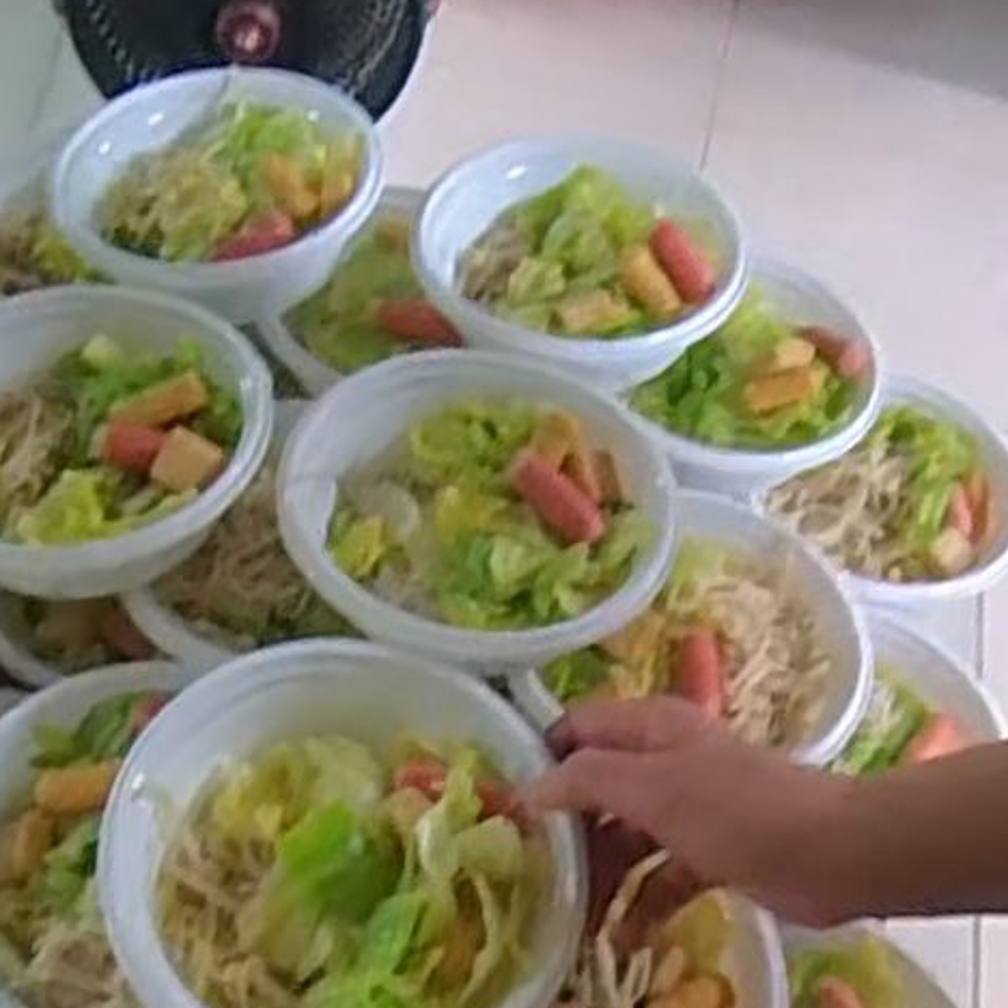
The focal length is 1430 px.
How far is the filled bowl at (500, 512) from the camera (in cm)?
64.5
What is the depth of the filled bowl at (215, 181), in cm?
74.7
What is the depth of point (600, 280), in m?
0.70
